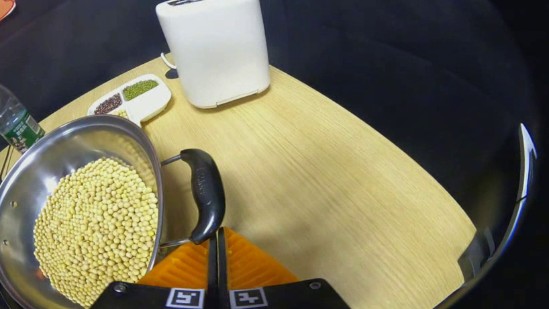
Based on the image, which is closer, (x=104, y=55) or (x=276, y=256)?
(x=276, y=256)

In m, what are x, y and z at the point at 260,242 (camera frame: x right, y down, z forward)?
(-0.008, 0.089, 0.178)

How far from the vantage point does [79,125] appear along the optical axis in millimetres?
187

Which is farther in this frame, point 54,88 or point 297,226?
point 54,88

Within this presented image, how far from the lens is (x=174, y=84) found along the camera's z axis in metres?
0.33

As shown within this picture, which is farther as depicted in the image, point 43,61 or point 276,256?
point 43,61

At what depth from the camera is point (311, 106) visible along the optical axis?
11.39 inches

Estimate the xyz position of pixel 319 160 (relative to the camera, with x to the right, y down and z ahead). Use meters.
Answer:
(0.050, 0.007, 0.234)

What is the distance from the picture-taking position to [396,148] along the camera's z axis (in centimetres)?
24.1

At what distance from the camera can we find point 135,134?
18.3 centimetres

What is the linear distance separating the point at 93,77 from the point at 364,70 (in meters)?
0.88

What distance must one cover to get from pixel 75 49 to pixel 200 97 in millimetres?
497

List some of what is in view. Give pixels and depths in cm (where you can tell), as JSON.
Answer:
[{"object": "plastic bottle", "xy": [5, 117]}, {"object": "white toaster", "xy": [217, 46], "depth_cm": 20.7}, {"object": "steel pot", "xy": [19, 207]}]

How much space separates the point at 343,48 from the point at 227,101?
1.927 feet

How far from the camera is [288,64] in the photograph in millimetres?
797

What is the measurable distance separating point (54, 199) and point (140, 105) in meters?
0.21

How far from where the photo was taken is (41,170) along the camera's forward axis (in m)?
0.17

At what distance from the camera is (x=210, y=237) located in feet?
0.39
